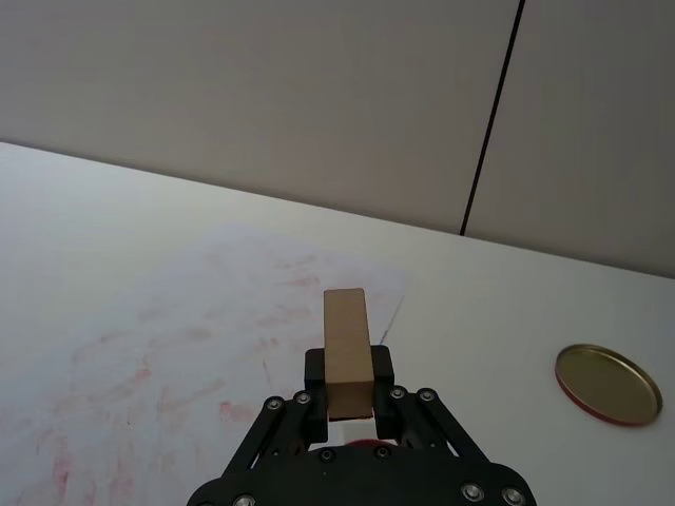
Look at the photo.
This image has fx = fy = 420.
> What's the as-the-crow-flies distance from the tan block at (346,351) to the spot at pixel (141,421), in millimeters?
161 mm.
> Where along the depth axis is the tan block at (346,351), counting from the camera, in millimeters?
163 mm.
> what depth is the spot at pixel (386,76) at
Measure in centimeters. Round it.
38 cm.
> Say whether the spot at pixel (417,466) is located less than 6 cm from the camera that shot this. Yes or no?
No.
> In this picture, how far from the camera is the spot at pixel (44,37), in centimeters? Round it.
46 cm.
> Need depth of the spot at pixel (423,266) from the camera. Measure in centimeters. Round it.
39 cm.
